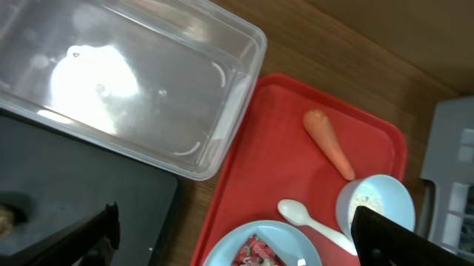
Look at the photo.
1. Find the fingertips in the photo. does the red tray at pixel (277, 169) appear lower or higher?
In the photo, the red tray at pixel (277, 169) appears higher than the fingertips.
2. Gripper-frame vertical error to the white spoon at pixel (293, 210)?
It's 18.7 centimeters down in the gripper's frame.
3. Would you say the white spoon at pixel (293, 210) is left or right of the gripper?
The white spoon at pixel (293, 210)? right.
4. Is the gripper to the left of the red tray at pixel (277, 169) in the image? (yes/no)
Yes.
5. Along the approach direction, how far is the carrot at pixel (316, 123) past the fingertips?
25.8 centimeters along the approach axis.
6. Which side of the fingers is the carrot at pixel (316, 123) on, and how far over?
For the carrot at pixel (316, 123): 11.7 centimeters right.
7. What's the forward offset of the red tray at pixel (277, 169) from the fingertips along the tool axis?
Roughly 23.7 centimeters.
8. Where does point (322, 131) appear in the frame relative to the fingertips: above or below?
In the frame, point (322, 131) is above the fingertips.
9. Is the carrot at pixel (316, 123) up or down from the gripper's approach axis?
Move down.
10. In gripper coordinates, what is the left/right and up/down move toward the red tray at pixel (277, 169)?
Shift 6.1 centimeters right and 14.0 centimeters down.
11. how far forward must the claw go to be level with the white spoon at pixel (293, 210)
About 19.9 centimeters, forward only.
